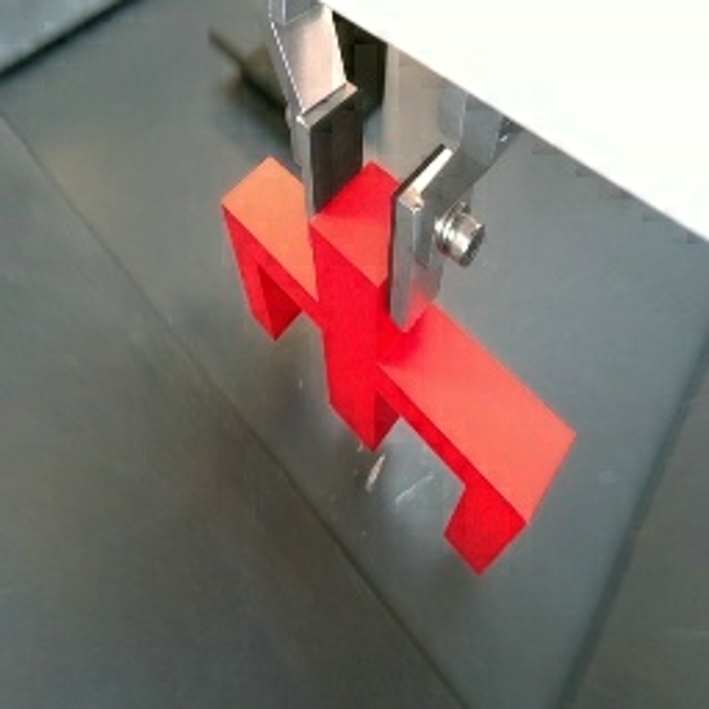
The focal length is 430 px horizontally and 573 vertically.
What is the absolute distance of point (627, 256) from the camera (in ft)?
1.012

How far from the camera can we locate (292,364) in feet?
0.898

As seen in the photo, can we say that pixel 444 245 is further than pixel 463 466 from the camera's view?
No

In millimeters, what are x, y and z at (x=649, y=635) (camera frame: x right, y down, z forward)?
(136, 95, 192)

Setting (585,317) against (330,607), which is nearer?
(330,607)

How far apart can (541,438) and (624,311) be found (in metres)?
0.196

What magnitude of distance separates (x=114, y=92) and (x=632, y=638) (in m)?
0.473

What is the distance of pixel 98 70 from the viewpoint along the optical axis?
1.297 ft

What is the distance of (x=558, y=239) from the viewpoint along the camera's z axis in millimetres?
314

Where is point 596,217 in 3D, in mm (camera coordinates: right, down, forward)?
(188, -77, 323)

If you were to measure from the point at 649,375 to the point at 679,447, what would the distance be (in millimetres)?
42

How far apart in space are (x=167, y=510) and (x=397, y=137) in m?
0.283

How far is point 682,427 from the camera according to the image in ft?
0.809

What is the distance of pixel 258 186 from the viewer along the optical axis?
0.192m

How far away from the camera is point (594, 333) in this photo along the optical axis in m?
0.282

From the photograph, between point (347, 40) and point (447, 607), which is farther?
point (347, 40)

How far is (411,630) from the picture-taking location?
21.4 cm

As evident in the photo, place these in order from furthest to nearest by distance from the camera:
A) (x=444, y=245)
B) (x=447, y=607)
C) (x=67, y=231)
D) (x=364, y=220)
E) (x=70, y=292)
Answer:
1. (x=67, y=231)
2. (x=70, y=292)
3. (x=447, y=607)
4. (x=364, y=220)
5. (x=444, y=245)

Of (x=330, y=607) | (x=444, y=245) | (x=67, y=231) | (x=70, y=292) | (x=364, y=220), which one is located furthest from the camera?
(x=67, y=231)

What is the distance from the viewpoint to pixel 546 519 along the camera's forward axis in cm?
23.5

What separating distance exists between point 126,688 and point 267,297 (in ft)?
0.435

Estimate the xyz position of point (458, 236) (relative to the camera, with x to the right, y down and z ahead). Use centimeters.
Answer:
(2.9, -2.3, 11.1)

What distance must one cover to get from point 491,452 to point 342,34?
0.318m
